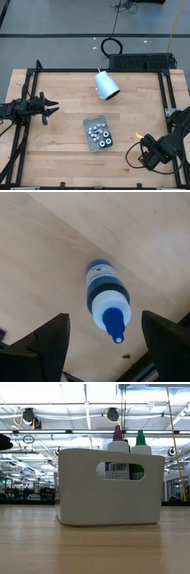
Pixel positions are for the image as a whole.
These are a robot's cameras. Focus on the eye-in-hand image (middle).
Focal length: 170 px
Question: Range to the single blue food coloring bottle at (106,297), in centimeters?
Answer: 12.6 centimeters

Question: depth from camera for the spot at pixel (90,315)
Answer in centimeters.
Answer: 23.4 centimeters

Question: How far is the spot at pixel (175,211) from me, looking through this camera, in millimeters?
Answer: 190 millimeters

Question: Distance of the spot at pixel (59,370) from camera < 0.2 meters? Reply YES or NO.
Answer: YES

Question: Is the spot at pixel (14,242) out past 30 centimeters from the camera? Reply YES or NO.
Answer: NO

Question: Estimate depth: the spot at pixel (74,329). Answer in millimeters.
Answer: 240 millimeters

